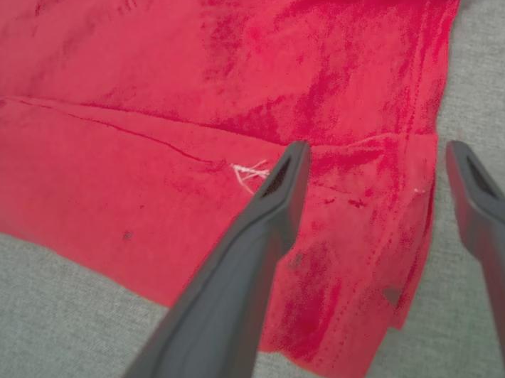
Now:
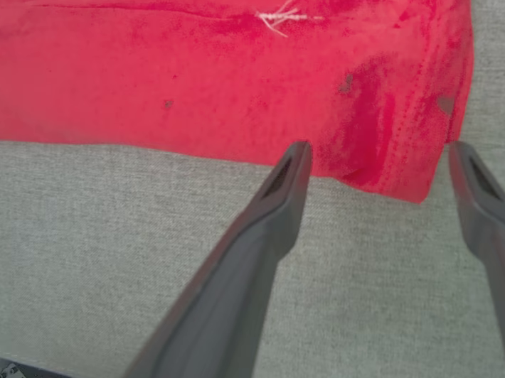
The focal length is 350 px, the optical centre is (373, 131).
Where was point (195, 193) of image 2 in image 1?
[133, 320]
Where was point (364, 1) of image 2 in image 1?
[335, 169]
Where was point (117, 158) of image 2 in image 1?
[69, 265]
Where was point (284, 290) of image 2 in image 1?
out of view
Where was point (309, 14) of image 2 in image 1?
hidden
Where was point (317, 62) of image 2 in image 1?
hidden
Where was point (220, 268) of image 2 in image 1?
on the gripper
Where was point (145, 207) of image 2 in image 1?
[82, 323]
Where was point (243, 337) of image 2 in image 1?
on the gripper
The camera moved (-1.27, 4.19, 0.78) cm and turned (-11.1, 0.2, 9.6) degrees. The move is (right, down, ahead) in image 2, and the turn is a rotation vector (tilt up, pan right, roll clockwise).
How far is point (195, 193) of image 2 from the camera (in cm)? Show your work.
In image 1: (133, 320)
Lens distortion: too large to triangulate
Depth ≈ 15.6 cm
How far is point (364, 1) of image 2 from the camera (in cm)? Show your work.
In image 1: (335, 169)
Lens distortion: small
Without the rotation = (335, 169) rotated by (11.1, -0.2, -9.6) degrees = (335, 107)
Shift in y = 107 - 1 = 106 px
Pixels from centre = 107 - 131 = -24 px
Depth = (focal length · move down - pixels from centre · move ahead) / shift = (350 · 4.19 - (-24) · 0.78) / 106 = (1466.5 - (-18.72)) / 106 = 1485.22 / 106 = 14.0 cm
